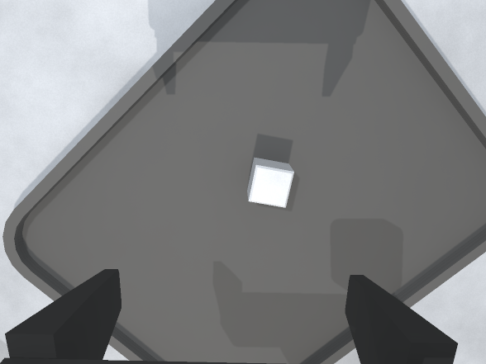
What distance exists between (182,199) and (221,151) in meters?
0.043

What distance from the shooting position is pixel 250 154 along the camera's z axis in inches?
9.09

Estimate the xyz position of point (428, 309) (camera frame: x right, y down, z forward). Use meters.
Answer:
(0.143, 0.099, 0.272)

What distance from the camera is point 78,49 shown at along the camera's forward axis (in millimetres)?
213

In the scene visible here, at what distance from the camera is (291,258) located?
25.3 centimetres

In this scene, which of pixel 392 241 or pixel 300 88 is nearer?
pixel 300 88

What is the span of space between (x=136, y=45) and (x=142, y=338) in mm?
212

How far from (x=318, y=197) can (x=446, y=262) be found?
10.7cm

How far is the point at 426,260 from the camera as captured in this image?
0.257 m

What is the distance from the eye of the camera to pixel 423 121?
0.228 meters

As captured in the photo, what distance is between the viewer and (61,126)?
0.225 m

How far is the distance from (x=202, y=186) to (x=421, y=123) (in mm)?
149

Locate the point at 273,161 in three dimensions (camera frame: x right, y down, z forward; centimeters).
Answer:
(2.0, -1.4, 22.9)

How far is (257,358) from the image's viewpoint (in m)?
0.277

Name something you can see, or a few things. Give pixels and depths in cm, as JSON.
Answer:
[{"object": "block", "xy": [269, 182], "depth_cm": 21.2}, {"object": "tray", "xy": [302, 105], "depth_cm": 22.3}]

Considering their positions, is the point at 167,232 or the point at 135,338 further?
the point at 135,338

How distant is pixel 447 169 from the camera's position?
0.780 ft

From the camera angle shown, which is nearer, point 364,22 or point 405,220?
point 364,22
